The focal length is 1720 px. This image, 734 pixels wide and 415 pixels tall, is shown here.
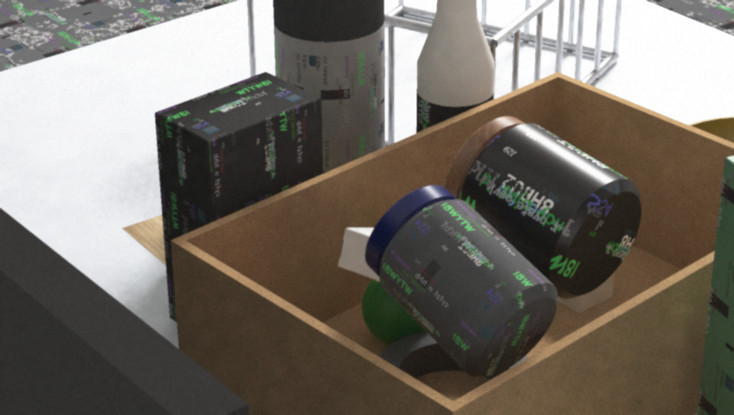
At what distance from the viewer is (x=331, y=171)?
3.961 feet

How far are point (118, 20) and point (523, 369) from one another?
3103 millimetres

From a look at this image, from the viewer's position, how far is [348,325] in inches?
49.15

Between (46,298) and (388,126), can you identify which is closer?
(46,298)

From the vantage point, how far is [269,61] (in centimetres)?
165.7

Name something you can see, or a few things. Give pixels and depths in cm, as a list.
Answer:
- jar (548, 201): 109.3 cm

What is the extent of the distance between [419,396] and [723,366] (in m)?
0.21

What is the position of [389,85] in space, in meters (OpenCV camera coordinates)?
(0.019, -0.104, 1.455)

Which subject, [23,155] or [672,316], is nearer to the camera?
[672,316]

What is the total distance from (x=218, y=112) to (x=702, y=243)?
0.38 meters

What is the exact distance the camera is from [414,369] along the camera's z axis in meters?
1.19

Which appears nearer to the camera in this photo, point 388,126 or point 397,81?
point 388,126

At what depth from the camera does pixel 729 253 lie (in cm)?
102.9

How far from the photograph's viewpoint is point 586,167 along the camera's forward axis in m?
1.11

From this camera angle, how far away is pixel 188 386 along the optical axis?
506mm

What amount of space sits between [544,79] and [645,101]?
266 mm

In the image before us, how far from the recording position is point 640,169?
4.299 feet

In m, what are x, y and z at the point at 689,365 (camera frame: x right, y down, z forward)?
(0.212, 0.104, 1.127)
